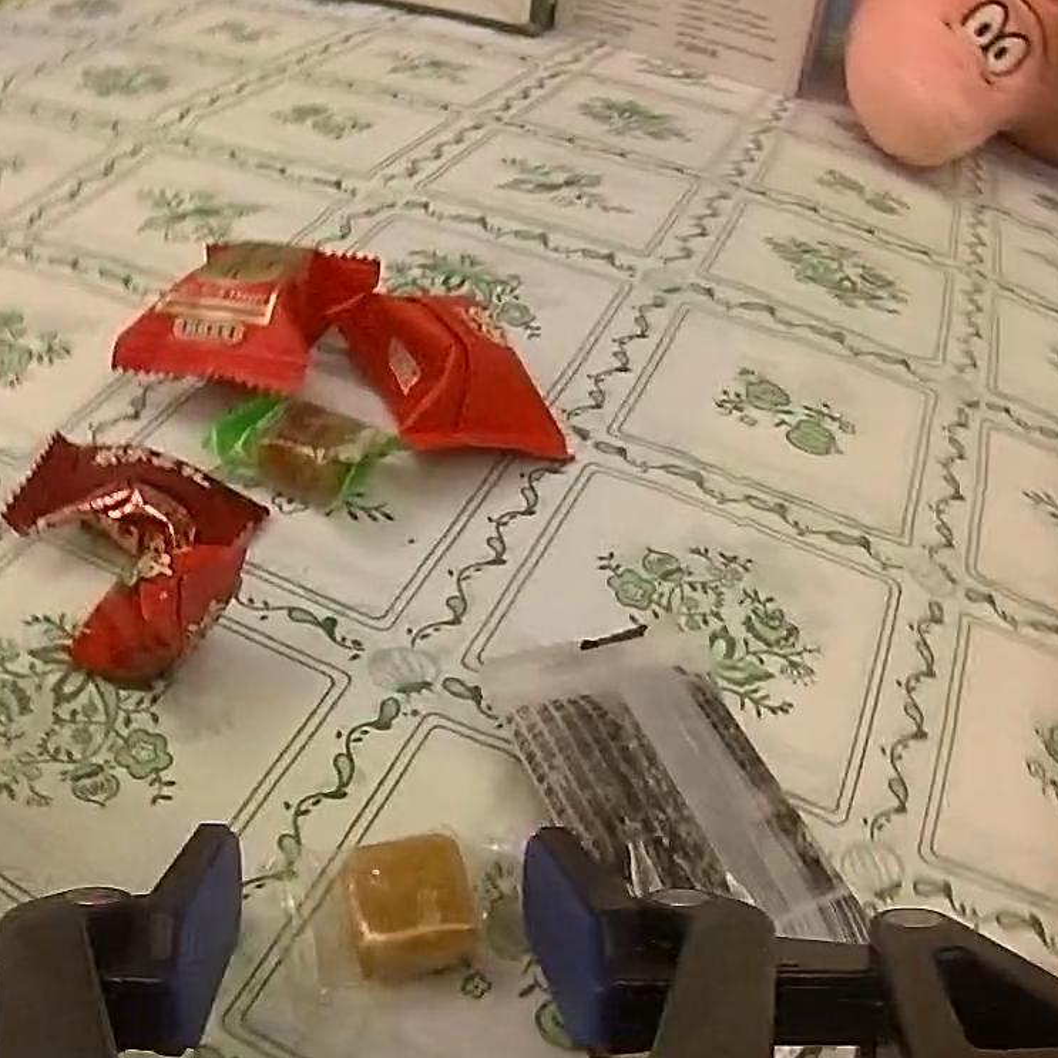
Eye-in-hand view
(1) In this picture, how far from the camera is the brown cube located at 407,904 (m)? Answer in JSON.
Solution: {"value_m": 0.164}
(2) the brown cube located at 407,904 how wide
Measure in m. Answer in JSON.
Solution: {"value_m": 0.022}
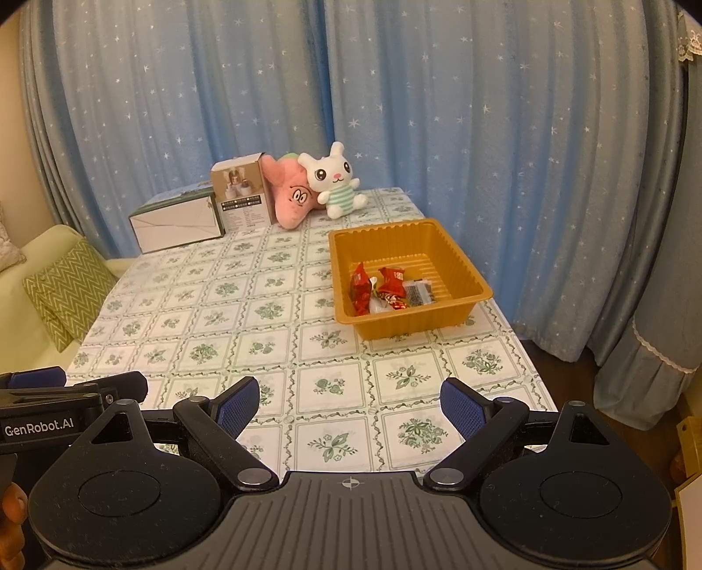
(3) In this picture, how far from the camera is the orange plastic tray located at 456,263 (m)? Answer in JSON.
Solution: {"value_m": 0.505}
